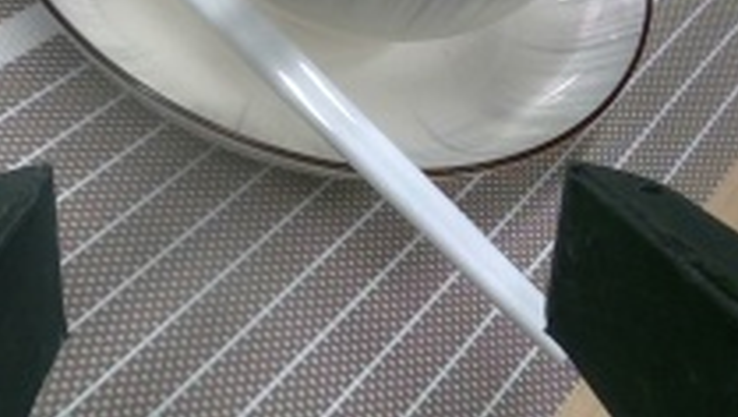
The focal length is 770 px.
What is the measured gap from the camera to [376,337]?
18.2 centimetres

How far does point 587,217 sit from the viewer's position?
0.09m

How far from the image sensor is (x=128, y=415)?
15.4 centimetres

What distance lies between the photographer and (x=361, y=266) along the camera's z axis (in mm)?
189

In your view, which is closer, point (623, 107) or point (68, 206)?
point (68, 206)

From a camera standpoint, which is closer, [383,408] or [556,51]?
[383,408]

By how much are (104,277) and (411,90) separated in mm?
94

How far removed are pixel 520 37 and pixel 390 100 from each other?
1.94 inches

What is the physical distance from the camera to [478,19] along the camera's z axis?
170 mm

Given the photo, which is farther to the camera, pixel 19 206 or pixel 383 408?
pixel 383 408

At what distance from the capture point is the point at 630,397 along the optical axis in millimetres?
89

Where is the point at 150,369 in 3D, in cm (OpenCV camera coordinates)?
(-4.7, 3.4, 16.0)

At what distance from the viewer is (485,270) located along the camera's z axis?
0.15 m

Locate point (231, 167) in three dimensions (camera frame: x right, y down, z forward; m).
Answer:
(-0.035, -0.010, 0.187)

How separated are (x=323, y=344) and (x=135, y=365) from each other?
43 millimetres

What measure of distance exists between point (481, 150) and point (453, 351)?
48 millimetres

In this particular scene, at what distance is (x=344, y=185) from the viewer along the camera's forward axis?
19.7 centimetres
